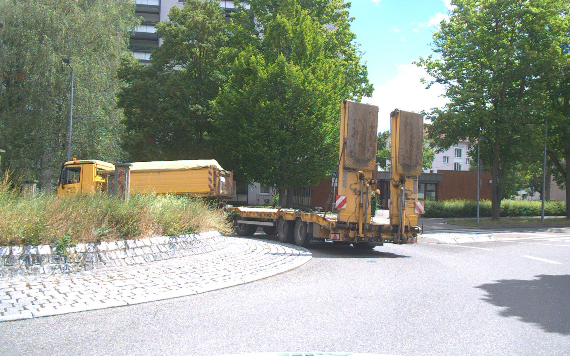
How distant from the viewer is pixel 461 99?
94.0ft

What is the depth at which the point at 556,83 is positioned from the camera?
33.7 metres

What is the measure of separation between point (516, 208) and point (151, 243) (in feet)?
121

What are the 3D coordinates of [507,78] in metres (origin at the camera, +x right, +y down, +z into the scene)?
(12.74, -5.38, 28.08)

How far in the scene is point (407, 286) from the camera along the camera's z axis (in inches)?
305

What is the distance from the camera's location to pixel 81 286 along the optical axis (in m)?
6.25

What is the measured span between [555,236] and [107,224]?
64.2 ft

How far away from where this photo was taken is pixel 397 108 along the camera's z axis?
11911 millimetres

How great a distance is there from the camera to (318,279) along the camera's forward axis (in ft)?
25.6

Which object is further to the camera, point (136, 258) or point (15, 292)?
point (136, 258)

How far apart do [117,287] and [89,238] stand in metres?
1.74

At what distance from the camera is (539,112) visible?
2995 centimetres

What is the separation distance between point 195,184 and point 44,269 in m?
13.4

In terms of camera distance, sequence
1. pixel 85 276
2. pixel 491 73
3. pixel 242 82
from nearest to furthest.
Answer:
pixel 85 276, pixel 242 82, pixel 491 73

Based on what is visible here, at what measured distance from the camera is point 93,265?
738cm

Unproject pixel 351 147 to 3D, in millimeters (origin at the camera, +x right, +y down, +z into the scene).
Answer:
(1434, -613, 11136)

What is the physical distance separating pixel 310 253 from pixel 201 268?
3871mm

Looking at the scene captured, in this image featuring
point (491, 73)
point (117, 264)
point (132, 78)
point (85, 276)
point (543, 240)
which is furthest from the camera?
point (491, 73)

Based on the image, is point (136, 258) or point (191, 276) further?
point (136, 258)

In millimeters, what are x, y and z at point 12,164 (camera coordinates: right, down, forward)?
(-17103, -633, 29569)

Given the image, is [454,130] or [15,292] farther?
[454,130]

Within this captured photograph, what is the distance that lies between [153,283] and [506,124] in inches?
1060

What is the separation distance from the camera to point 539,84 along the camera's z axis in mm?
29436
